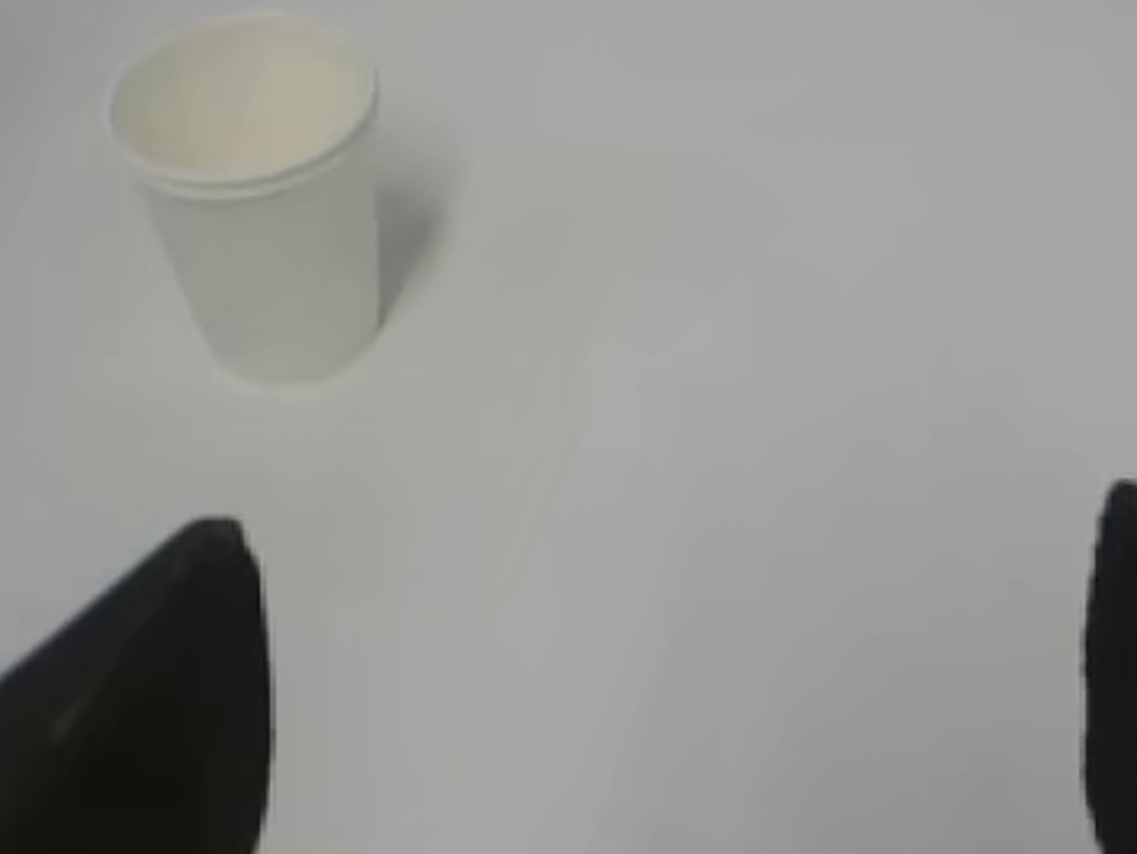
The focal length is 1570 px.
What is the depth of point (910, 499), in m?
0.44
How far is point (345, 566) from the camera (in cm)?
42.4
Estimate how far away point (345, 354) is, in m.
0.47
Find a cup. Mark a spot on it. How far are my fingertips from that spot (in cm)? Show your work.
Where the fingertips would meet: pixel (679, 615), depth ~ 12.1 cm
Cup: pixel (242, 126), depth ~ 46.2 cm
Forward = object depth - fingertip depth = 46.2 - 12.1 = 34.1 cm
Right of the fingertips ~ -13.1 cm
Down from the fingertips ~ -7.2 cm
Total distance = sqrt(forward**2 + right**2 + down**2) = sqrt(34.1**2 + (-13.1)**2 + (-7.2)**2) = 37.2 cm
